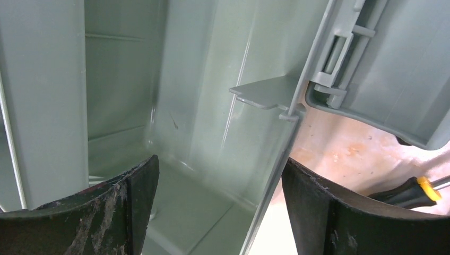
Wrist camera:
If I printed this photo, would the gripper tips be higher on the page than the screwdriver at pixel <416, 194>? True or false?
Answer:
True
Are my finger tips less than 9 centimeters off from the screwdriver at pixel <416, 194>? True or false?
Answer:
False
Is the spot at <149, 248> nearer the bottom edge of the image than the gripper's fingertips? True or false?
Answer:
True
